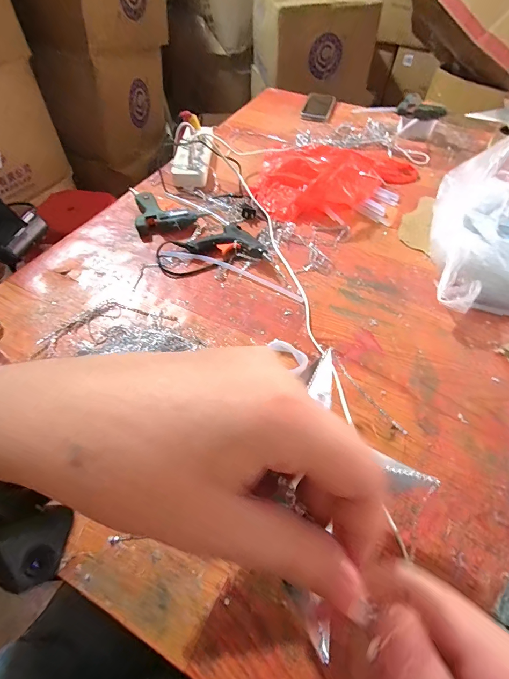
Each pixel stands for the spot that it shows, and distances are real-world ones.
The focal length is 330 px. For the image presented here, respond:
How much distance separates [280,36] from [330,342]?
2180mm

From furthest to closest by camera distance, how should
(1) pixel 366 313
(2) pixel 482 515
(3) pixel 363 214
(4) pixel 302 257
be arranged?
(3) pixel 363 214
(4) pixel 302 257
(1) pixel 366 313
(2) pixel 482 515

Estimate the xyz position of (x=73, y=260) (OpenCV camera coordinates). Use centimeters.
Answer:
(-31.8, -13.8, 57.8)

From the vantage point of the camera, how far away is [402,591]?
0.126 metres

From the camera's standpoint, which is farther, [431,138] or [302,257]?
[431,138]

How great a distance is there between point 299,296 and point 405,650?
0.459m

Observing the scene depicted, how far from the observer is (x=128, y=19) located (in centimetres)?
143.1

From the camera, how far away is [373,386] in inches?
16.98

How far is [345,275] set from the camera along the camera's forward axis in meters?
0.561

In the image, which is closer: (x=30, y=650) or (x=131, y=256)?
(x=30, y=650)

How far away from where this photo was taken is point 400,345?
471mm

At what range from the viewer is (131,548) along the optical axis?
0.326m

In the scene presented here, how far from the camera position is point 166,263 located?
1.890ft

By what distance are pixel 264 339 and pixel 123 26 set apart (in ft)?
5.826

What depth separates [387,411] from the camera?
40.8 centimetres

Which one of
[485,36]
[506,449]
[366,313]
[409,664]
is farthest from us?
[485,36]

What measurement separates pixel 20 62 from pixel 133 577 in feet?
6.393

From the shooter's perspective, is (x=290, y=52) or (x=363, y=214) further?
(x=290, y=52)

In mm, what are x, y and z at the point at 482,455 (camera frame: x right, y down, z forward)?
(262, 132, 377)

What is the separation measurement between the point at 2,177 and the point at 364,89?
2123 millimetres

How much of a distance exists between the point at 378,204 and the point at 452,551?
58.8cm

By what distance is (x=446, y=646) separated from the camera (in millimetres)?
116

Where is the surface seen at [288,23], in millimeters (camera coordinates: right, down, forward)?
(180, -1699, 1770)
